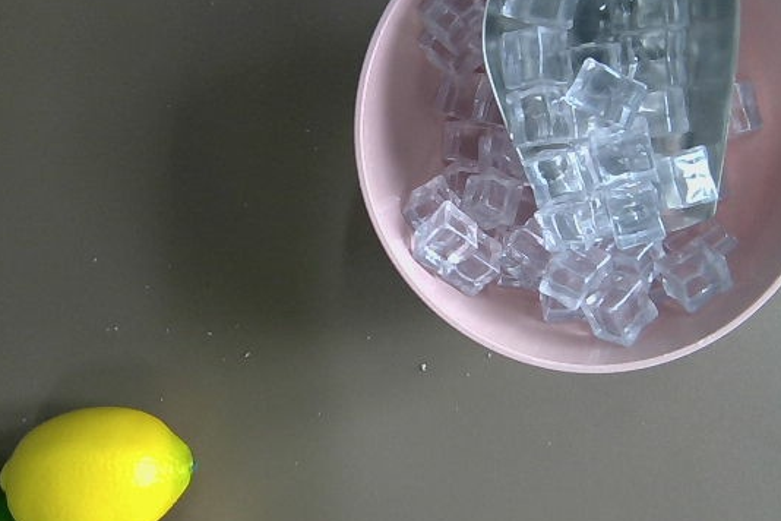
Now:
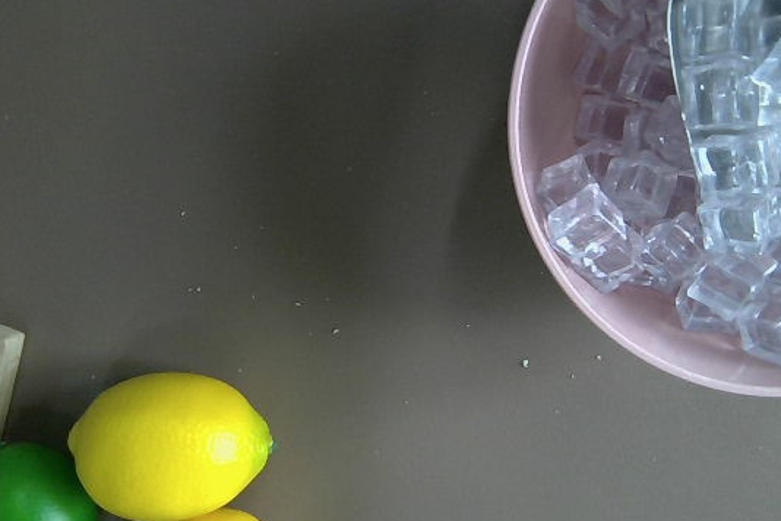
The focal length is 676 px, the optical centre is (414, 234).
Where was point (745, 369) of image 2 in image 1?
[600, 351]
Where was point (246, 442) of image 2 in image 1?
[166, 464]
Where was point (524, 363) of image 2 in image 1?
[422, 367]
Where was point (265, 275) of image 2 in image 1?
[177, 309]
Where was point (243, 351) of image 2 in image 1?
[163, 382]
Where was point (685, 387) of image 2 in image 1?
[569, 374]
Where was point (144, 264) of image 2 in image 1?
[62, 309]
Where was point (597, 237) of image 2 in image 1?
[455, 248]
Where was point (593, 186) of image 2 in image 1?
[446, 203]
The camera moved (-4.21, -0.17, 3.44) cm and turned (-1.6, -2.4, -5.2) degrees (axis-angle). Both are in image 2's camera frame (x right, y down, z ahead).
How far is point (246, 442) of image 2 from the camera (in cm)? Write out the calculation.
Same point in image 1: (166, 464)
Lens distortion: small
Without the rotation = (166, 464) rotated by (1.6, 2.4, 5.2) degrees = (181, 418)
Disparity in x = 181 − 246 = -65 px
Pixels from centre = 181 − 414 = -233 px
Depth = (focal length × move right − pixels from centre × move ahead) ÷ disparity = (676 × (-4.21) − (-233) × 3.44) ÷ (-65) = (-2845.96 − (-801.52)) ÷ (-65) = -2044.44 ÷ (-65) = 31.5 cm
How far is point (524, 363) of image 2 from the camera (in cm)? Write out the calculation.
Same point in image 1: (422, 367)
Lens distortion: small
Without the rotation = (422, 367) rotated by (1.6, 2.4, 5.2) degrees = (439, 349)
Disparity in x = 439 − 524 = -85 px
Pixels from centre = 439 − 414 = 25 px
Depth = (focal length × move right − pixels from centre × move ahead) ÷ disparity = (676 × (-4.21) − 25 × 3.44) ÷ (-85) = (-2845.96 − 86) ÷ (-85) = -2931.96 ÷ (-85) = 34.5 cm
